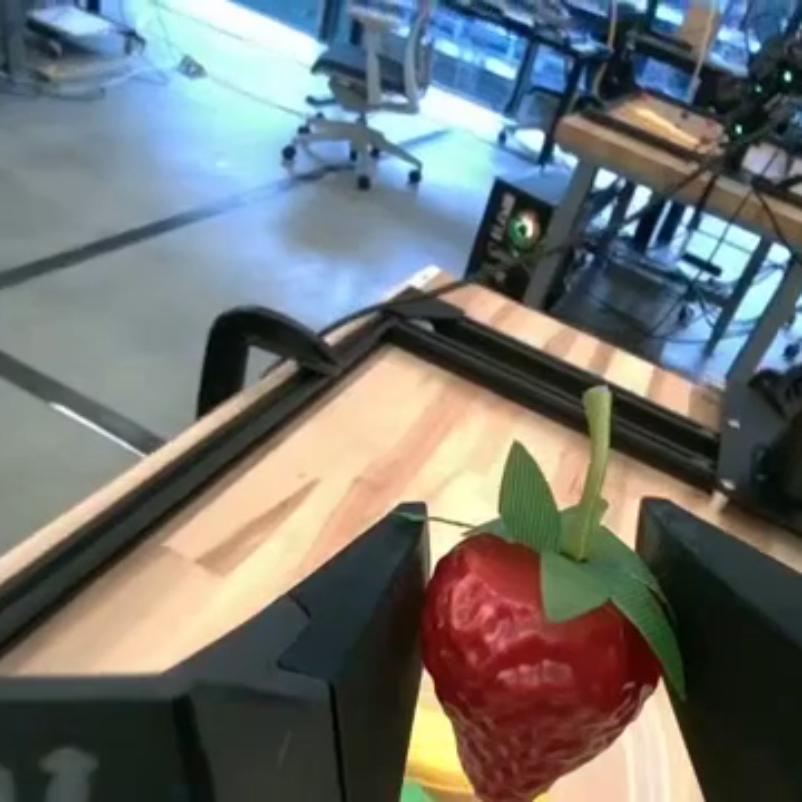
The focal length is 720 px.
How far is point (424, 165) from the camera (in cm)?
389.1
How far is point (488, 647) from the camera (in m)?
0.09
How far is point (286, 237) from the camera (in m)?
2.74
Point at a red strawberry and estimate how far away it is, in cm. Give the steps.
Location: (542, 682)
Endpoints: (448, 555), (589, 758)
Size in the image = √((589 - 448)² + (758 - 555)²) = 247 px
True size ≈ 3.1 cm
Depth = focal length · true size / size in the image = 720 · 3.1 / 247 = 9.0 cm
